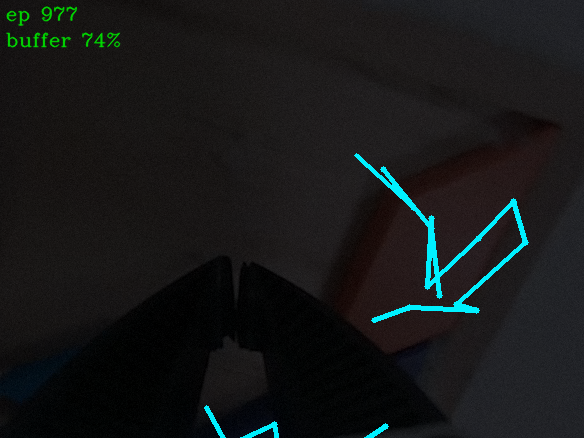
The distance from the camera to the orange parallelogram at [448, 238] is 113 mm.
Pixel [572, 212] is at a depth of 120 mm.
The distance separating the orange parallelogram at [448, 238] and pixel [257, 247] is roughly 39 mm.
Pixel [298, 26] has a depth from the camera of 98 mm.
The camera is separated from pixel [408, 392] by 88 mm.
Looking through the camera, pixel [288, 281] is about 114 mm away.
